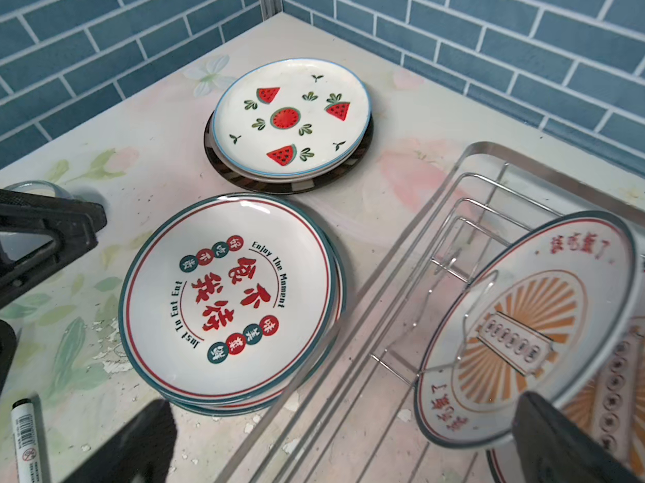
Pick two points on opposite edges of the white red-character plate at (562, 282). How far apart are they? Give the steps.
Actual span ~ 16.8 cm
Opposite edges: (432, 441), (625, 223)
Apparent span = sqrt((625 - 432)**2 + (441 - 223)**2) = 291 px
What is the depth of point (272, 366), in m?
0.302
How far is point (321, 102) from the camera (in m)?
0.480
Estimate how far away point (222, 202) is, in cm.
38.8
